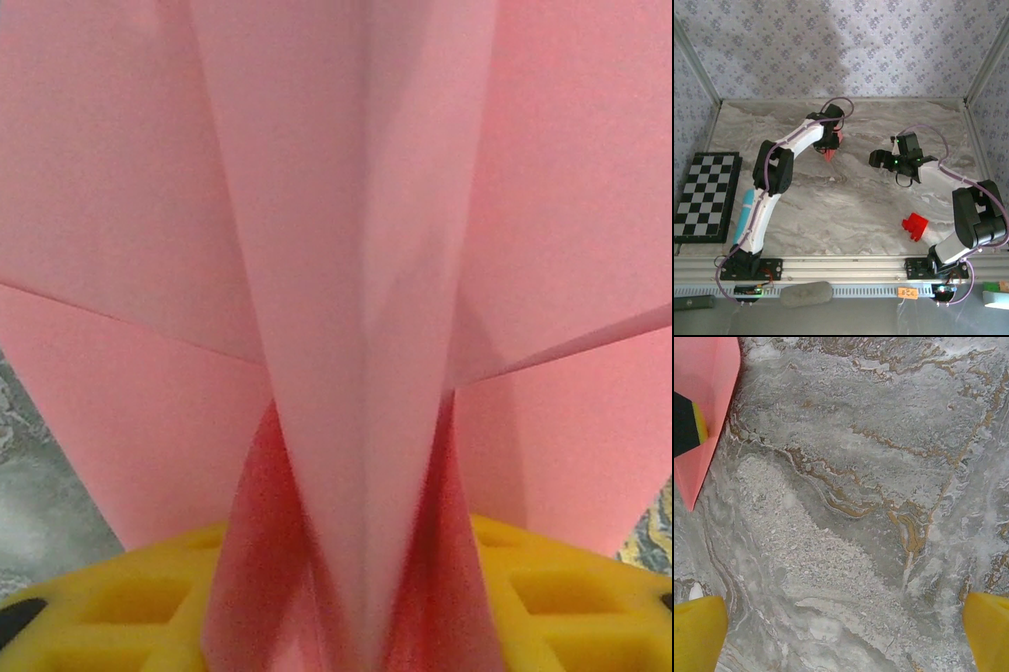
Prompt: What is the Euclidean distance from the gripper fingertips to the plane @ (362, 281)? Measure in cm. Leave out the unit.
Response: 4.5

